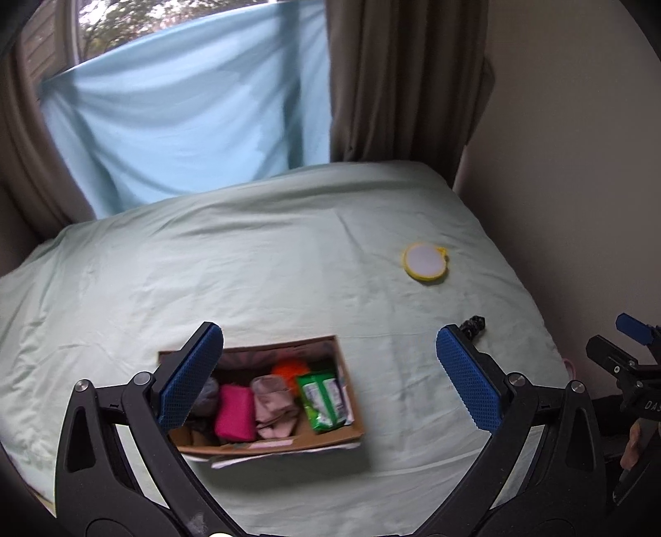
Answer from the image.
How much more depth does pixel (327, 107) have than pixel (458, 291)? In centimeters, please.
About 25.8 centimeters
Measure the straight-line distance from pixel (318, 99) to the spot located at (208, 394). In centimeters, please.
About 96.5 centimeters
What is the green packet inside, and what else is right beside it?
The green packet is in an open cardboard box, next to an orange item and a dusty pink cloth.
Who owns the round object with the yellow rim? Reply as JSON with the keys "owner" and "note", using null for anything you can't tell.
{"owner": null, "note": "The photo can't show who owns it."}
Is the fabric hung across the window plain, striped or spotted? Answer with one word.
Plain
